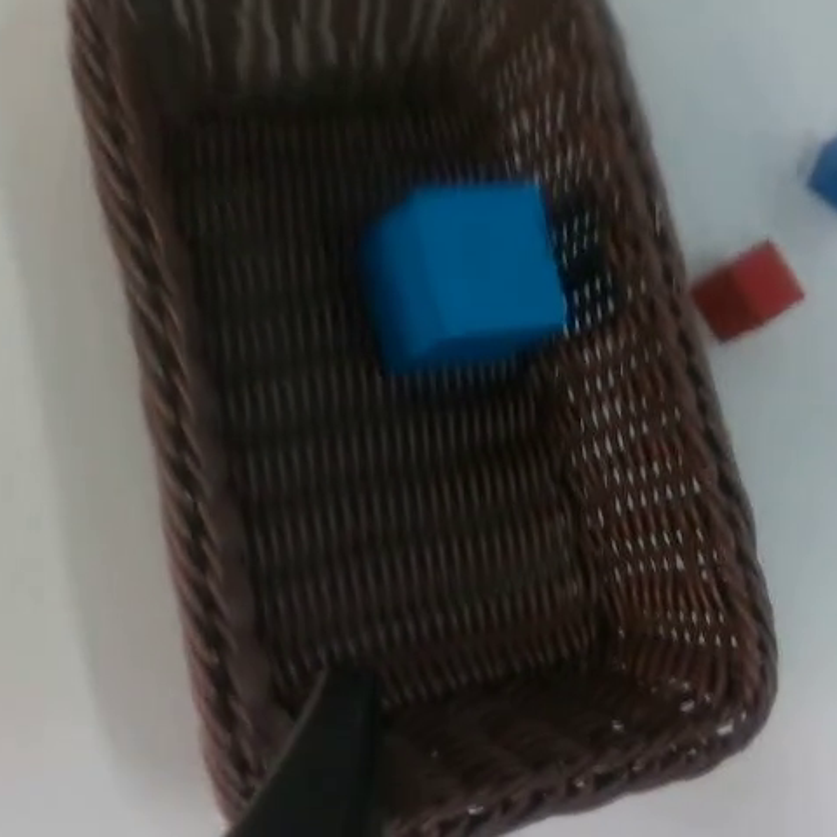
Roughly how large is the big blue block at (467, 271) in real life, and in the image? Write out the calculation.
Physical size ~ 6.8 cm
Opposite edges: (366, 295), (551, 253)
Size in pixels = sqrt((551 - 366)**2 + (295 - 253)**2) = 190 px
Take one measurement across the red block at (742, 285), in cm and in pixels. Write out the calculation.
Physical size ~ 2.8 cm
Opposite edges: (729, 263), (765, 322)
Size in pixels = sqrt((765 - 729)**2 + (322 - 263)**2) = 69 px
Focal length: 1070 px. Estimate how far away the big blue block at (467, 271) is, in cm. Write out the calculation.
Distance = focal length * physical size / size in pixels = 1070 * 6.8 / 190 = 38.3 cm
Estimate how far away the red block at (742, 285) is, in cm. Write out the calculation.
Distance = focal length * physical size / size in pixels = 1070 * 2.8 / 69 = 43.4 cm
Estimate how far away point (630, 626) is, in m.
0.40
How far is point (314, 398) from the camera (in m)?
0.39
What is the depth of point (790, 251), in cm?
48.6
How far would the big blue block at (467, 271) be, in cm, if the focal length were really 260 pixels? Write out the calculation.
Distance = focal length * physical size / size in pixels = 260 * 6.8 / 190 = 9.3 cm
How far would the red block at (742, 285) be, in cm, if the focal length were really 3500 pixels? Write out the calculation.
Distance = focal length * physical size / size in pixels = 3500 * 2.8 / 69 = 142.0 cm
